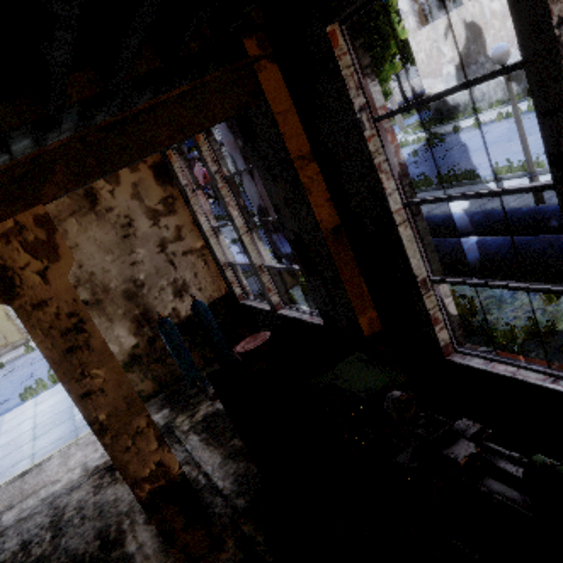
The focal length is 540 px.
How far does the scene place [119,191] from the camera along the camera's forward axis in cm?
1058

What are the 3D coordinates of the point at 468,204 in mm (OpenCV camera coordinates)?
(4955, -1920, 14971)

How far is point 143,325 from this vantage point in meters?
10.8

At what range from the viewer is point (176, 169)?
34.6 ft

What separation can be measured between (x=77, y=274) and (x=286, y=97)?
6306 mm

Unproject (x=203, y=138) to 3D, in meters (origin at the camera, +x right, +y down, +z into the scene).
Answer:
(-1.22, -2.13, 8.73)

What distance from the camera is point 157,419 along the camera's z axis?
32.5 feet

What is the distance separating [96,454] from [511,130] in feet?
67.0

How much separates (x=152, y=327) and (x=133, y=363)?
813 mm

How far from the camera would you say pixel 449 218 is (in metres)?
9.62

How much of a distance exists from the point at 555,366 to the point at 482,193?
1610 mm

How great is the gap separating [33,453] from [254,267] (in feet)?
21.9

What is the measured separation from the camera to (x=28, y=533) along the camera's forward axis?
782cm

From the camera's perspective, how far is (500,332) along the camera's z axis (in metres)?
7.37

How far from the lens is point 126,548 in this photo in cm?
637

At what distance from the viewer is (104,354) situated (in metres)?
5.09

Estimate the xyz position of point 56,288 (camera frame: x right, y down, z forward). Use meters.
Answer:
(-2.03, 0.09, 4.90)
